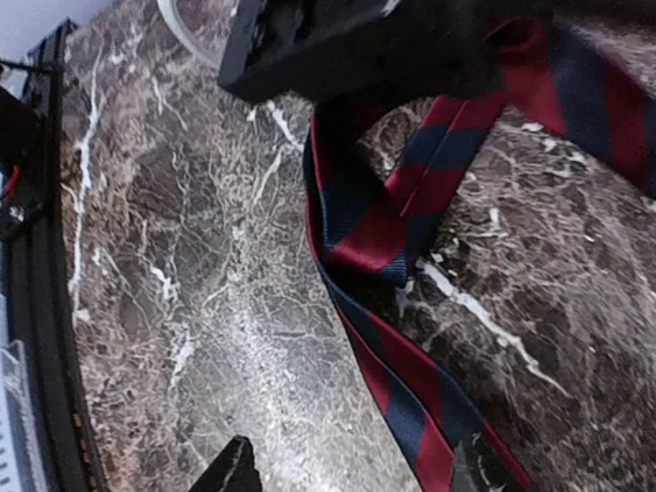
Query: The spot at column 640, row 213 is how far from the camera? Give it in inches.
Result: It's 7.2 in away.
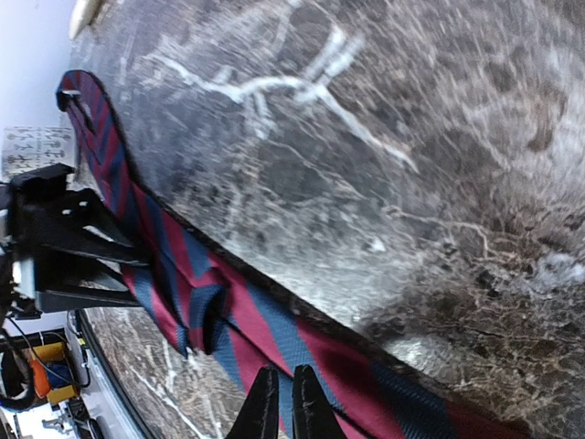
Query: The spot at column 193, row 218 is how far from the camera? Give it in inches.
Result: It's 6.5 in away.
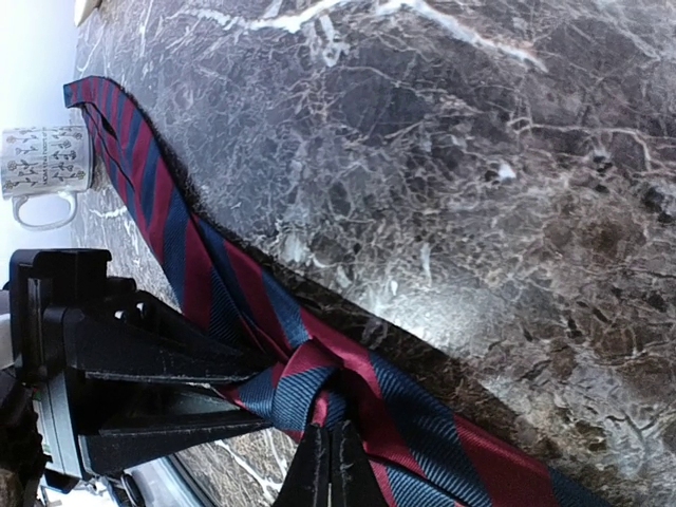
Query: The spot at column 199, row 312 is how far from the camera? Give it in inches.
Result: It's 6.6 in away.
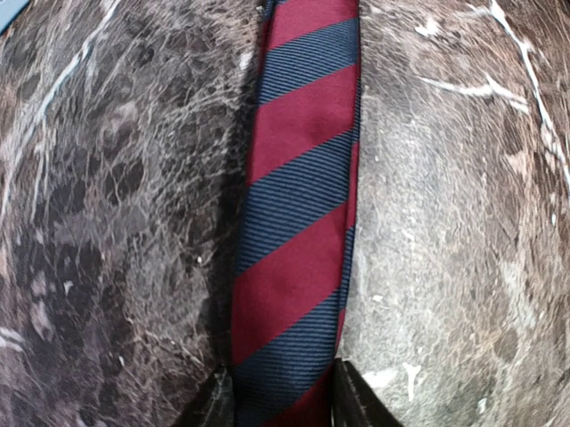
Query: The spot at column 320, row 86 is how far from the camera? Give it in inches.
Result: It's 3.9 in away.
